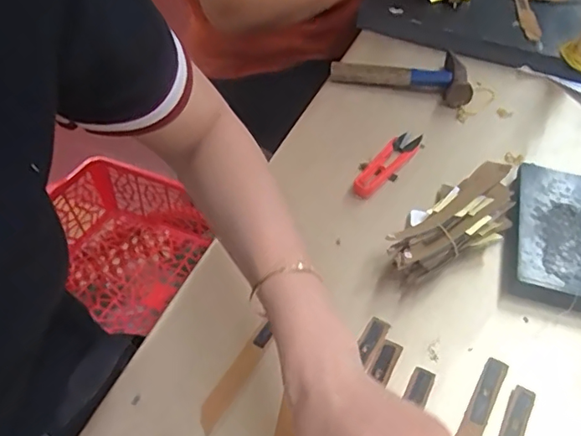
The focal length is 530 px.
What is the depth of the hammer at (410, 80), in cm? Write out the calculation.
Edges: (330, 64), (473, 95)
Physical size parallel to the image plane ~ 17.5 cm
Apparent size = sqrt((473 - 330)**2 + (95 - 64)**2) = 146 px
Distance = focal length * physical size / apparent size = 530 * 17.5 / 146 = 63.5 cm
